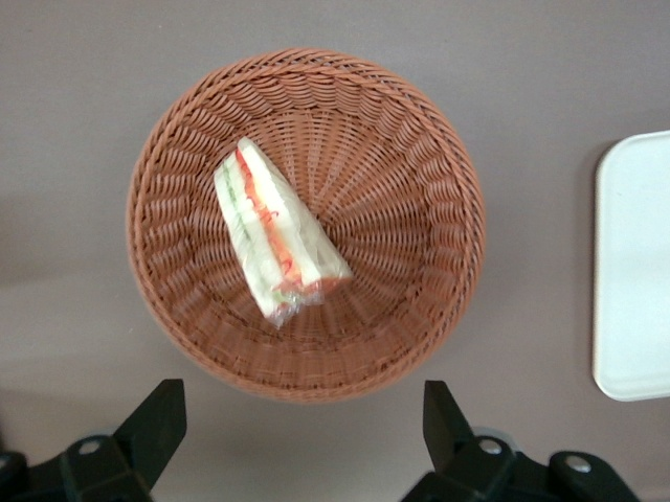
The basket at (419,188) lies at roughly 0.363 m from the camera.
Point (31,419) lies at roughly 0.435 m from the camera.
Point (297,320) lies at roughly 0.394 m from the camera.
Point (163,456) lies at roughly 0.130 m from the camera.
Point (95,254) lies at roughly 0.390 m from the camera.
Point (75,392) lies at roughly 0.427 m from the camera.
